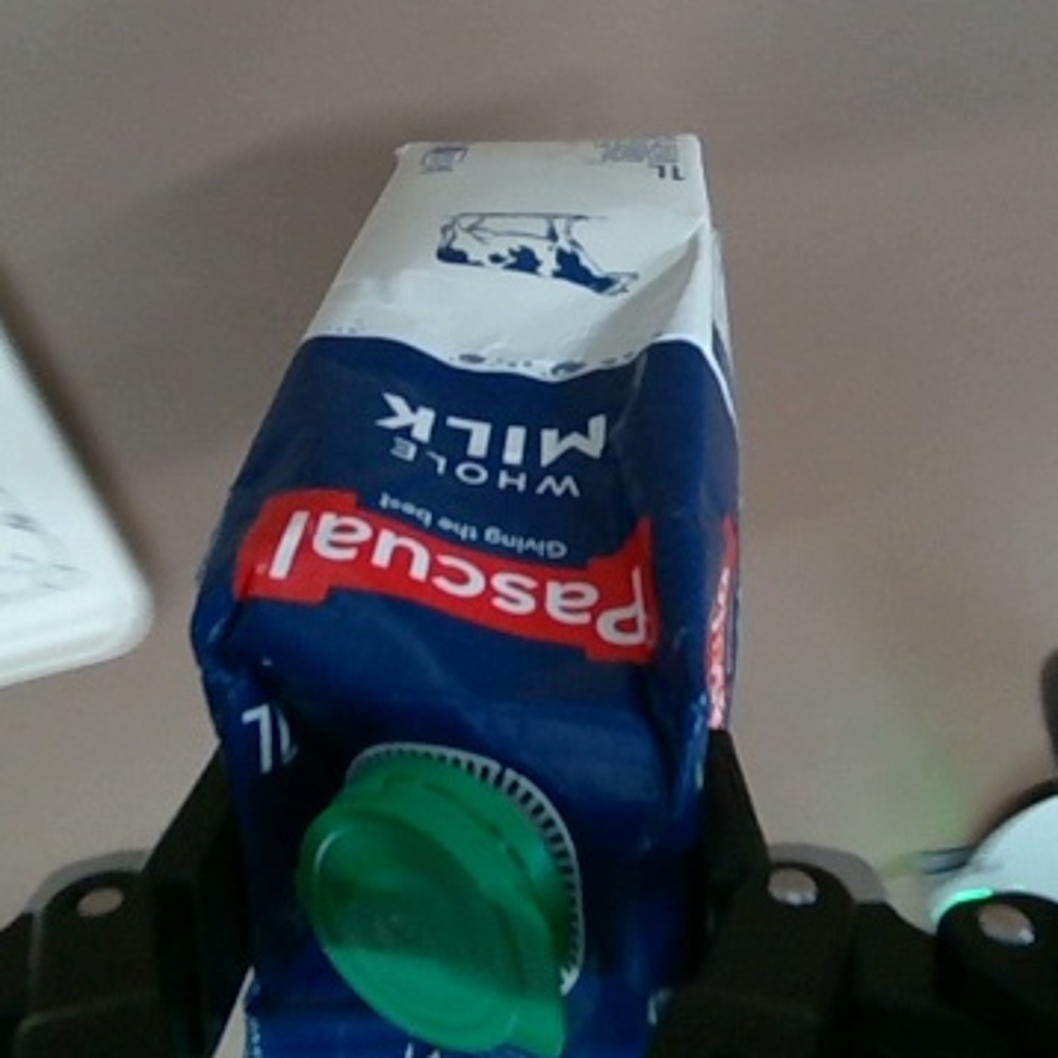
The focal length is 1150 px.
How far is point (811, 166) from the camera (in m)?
0.450
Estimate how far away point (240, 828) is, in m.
0.132
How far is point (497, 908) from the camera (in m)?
0.115
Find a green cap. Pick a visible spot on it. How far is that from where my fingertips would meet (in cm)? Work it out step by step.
Where the fingertips would meet: pixel (475, 778), depth ≈ 16.4 cm
Green cap: pixel (432, 893), depth ≈ 11.6 cm
Ahead = object depth - fingertip depth = 11.6 - 16.4 = -4.8 cm
Right of the fingertips ≈ -0.1 cm
Down from the fingertips ≈ -0.5 cm
Total distance = √(ahead² + right² + down²) = √((-4.8)² + (-0.1)² + (-0.5)²) = 4.8 cm
